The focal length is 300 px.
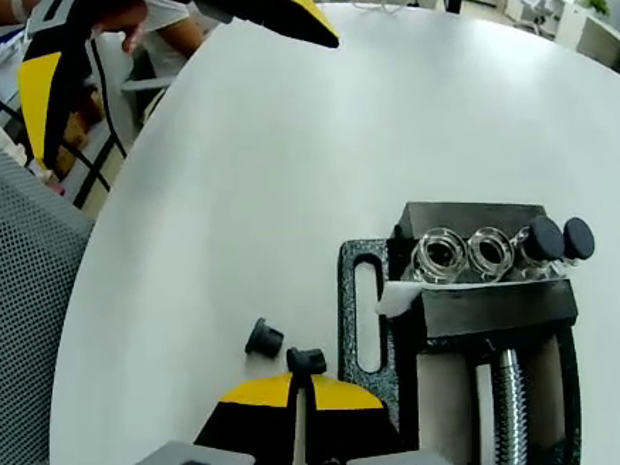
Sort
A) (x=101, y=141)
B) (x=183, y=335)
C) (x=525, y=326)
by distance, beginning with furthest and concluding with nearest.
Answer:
(x=101, y=141), (x=183, y=335), (x=525, y=326)

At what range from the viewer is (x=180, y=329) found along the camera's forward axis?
14.1cm

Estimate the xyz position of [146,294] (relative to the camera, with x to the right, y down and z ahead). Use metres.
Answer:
(-0.093, 0.036, 0.152)

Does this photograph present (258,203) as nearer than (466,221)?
No

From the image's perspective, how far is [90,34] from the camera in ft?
0.357

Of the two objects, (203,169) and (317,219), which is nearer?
(317,219)

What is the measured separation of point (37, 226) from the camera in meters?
0.156

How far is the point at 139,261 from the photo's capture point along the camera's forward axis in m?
0.165

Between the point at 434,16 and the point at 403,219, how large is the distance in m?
0.497

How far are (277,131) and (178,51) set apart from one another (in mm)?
674

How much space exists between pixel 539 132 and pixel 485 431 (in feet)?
0.870

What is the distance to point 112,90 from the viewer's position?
66.9cm

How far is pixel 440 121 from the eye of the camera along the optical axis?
0.723ft

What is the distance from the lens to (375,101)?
0.237 meters

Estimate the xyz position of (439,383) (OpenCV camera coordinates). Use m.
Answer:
(0.050, 0.058, 0.098)

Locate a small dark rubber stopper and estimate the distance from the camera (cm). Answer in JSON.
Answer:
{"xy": [307, 362], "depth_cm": 12.3}

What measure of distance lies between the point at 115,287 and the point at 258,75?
0.780 ft

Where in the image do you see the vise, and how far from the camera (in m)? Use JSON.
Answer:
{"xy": [494, 315], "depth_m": 0.095}

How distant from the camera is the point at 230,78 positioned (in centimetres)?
27.6
